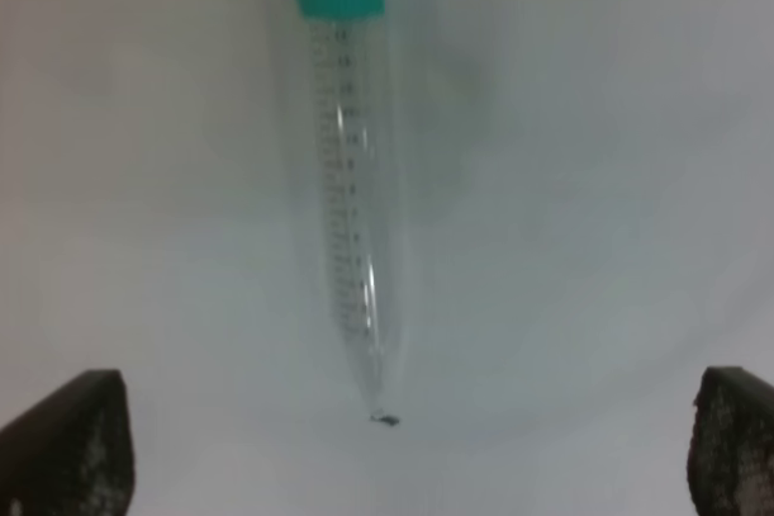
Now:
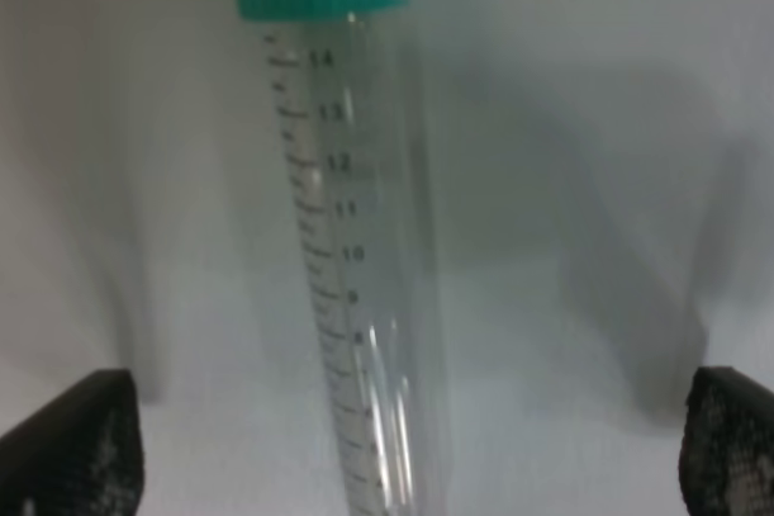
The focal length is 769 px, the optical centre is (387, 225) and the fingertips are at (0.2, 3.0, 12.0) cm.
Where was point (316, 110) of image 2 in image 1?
[337, 64]
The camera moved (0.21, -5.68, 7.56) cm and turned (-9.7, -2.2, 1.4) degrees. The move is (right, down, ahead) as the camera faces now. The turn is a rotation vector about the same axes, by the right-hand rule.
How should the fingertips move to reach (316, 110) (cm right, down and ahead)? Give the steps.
Same point in image 1: (337, 64)
Lens distortion: small
Corrected for the turn = (337, 64) rotated by (9.7, 2.2, -1.4) degrees = (359, -77)
Parallax in y = -77 - 110 = -187 px
Pixels from centre = -77 - 225 = -302 px
Depth = (focal length * move down - pixels from centre * move ahead) / parallax = (769 * (-5.68) - (-302) * 7.56) / (-187) = (-4367.92 - (-2283.12)) / (-187) = -2084.8 / (-187) = 11.1 cm
Right of the camera = (x - centre x) * depth / focal length = (316 - 387) * 11.1 / 769 = -1.0 cm
Down from the camera = (y - centre y) * depth / focal length = (110 - 225) * 11.1 / 769 = -1.7 cm
Offset = (right, down, depth) - fingertips = (-1.0, -1.7, 11.1) - (0.2, 3.0, 12.0) = (-1.2, -4.7, -0.9) cm
Is that point where the fingertips would close? no
